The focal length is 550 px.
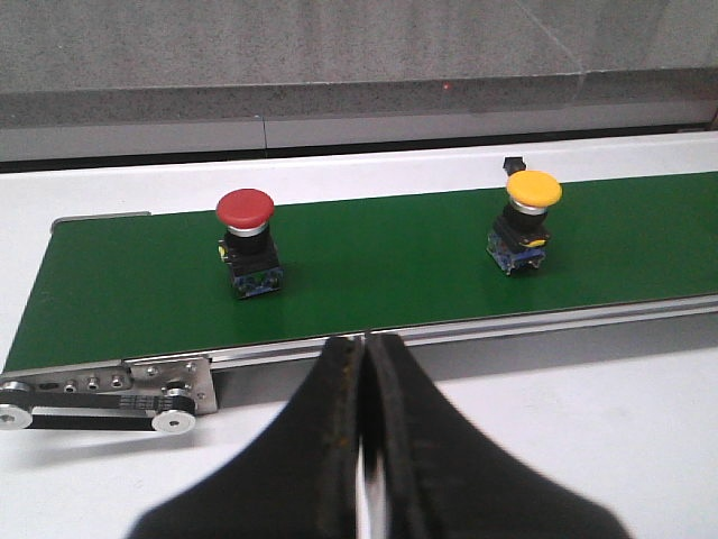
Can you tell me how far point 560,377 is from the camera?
441mm

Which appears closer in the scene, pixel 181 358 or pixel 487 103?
pixel 181 358

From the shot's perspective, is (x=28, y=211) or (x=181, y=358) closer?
(x=181, y=358)

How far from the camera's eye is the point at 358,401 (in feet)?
0.321

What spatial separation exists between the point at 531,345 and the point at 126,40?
564 millimetres

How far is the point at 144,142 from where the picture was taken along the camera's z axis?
62.9cm

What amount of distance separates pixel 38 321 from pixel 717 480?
48.1cm

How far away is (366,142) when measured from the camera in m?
0.673

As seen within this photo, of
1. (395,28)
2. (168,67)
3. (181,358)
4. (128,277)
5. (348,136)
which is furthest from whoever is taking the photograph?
(395,28)

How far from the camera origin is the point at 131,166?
0.636 metres

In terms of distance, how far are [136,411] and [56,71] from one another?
0.414 meters

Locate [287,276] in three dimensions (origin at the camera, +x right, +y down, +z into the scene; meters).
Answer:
(-0.055, 0.025, 0.419)

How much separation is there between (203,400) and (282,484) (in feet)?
1.169

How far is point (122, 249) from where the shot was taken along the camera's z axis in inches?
17.17

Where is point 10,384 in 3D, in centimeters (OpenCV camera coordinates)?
(-21.6, 8.6, 34.3)

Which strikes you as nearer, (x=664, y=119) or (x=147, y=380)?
(x=147, y=380)

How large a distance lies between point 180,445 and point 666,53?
68.9cm

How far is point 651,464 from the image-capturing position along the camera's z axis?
0.389 metres

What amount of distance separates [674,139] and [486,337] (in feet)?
1.583

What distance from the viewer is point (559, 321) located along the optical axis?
405mm

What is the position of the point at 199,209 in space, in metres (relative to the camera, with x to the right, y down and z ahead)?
(-0.170, -0.037, 0.584)

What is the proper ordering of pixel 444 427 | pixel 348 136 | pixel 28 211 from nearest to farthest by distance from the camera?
pixel 444 427
pixel 28 211
pixel 348 136

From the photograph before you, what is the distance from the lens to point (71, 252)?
43.3 cm
